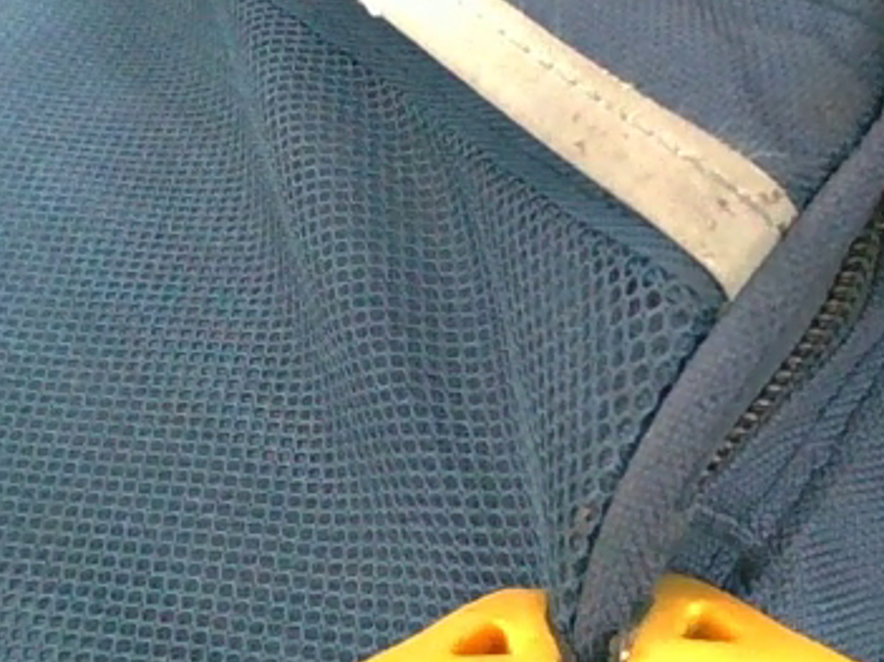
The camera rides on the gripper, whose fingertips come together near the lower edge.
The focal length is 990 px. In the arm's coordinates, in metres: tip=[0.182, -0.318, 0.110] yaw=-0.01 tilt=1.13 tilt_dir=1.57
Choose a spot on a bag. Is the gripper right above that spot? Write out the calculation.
Bag: at (552, 212)
Where the gripper would land: (601, 647)
Offset right in the picture ≈ -0.004 m
Offset up in the picture ≈ 0.039 m
Picture right, in the arm's axes = (cos(yaw), sin(yaw)) = (cos(-0.01), sin(-0.01)) = (1.000, -0.010)
Picture up, in the arm's axes = (-sin(yaw), cos(yaw)) = (0.010, 1.000)
Move = offset right × picture right + offset up × picture up = -0.004 × (1.000, -0.010) + 0.039 × (0.010, 1.000) = (-0.004, 0.039) m
New position = tip + move = (0.182, -0.318) + (-0.004, 0.039) = (0.178, -0.279) m
Length of the move = √((-0.004)² + 0.039²) = 0.039 m
Lined up (within 0.02 m)? 0.039 ≥ 0.02, so no
